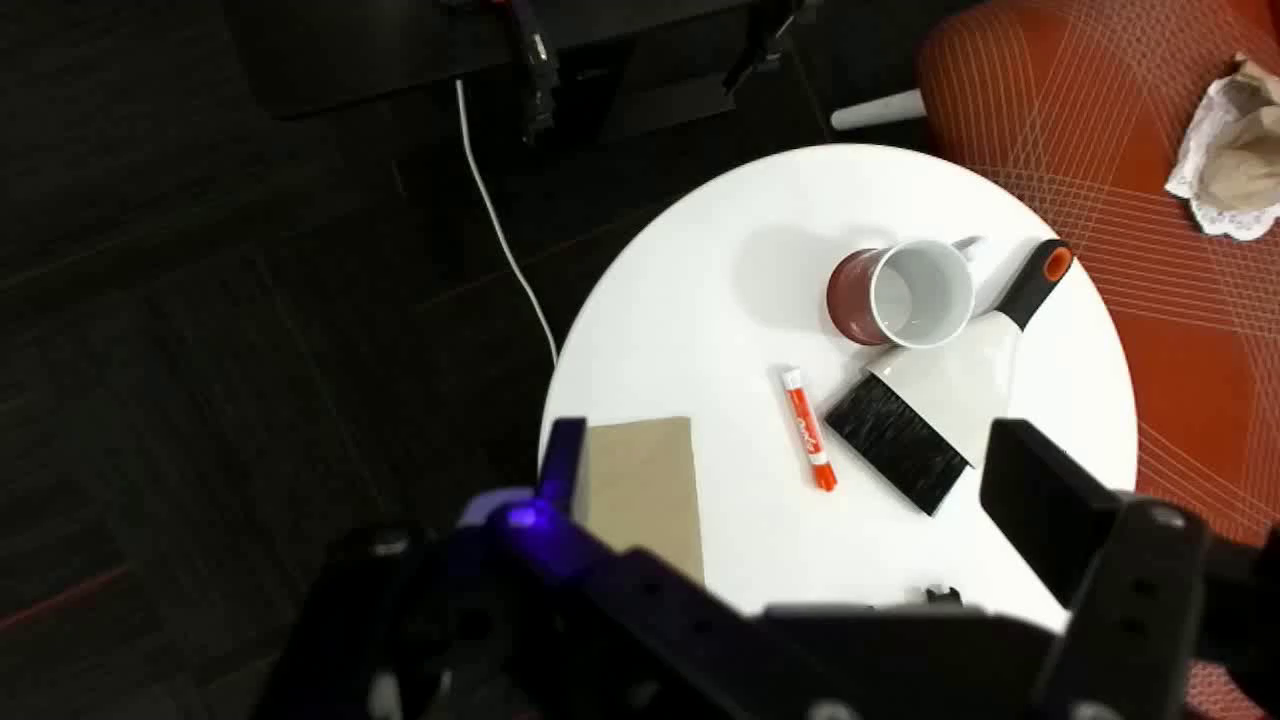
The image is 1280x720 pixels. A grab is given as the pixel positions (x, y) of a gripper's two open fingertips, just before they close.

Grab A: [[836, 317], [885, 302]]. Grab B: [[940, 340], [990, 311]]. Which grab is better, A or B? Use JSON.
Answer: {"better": "A", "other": "finger_hits_object"}

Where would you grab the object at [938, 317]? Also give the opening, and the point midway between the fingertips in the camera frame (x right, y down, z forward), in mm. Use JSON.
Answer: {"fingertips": [[859, 353], [888, 310]], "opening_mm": 44, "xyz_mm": [196, -26, 628]}

